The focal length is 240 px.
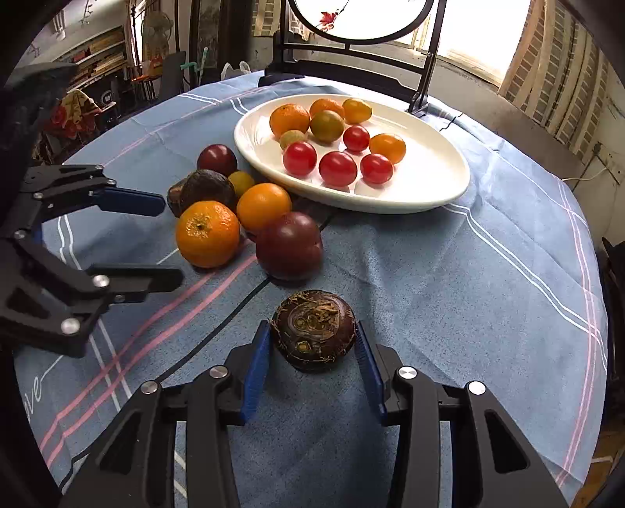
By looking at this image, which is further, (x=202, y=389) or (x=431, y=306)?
(x=431, y=306)

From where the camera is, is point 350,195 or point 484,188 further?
point 484,188

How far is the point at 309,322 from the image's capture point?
11.2cm

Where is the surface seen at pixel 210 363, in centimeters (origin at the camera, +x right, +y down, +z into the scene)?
(-5.8, 5.4, 11.7)

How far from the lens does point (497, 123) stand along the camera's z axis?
66.6 cm

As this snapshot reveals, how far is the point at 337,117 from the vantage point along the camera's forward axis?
22.5 centimetres

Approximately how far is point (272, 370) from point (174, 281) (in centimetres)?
7.2

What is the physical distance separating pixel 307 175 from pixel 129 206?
15.2cm

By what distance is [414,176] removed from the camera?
0.23 meters

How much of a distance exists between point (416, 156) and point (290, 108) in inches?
6.24

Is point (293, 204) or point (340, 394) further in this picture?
point (293, 204)

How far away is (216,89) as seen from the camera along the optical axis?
395 millimetres

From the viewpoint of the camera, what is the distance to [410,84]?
80.9 centimetres

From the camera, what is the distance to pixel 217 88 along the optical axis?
1.304 feet

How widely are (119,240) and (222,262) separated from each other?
0.368 feet

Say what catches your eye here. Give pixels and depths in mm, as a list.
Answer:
- black stand [352, 73]: 371 mm
- white plate [438, 184]: 211 mm

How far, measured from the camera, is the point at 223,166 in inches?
7.43

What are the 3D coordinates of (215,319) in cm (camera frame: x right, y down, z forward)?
(-6.0, 3.2, 13.4)
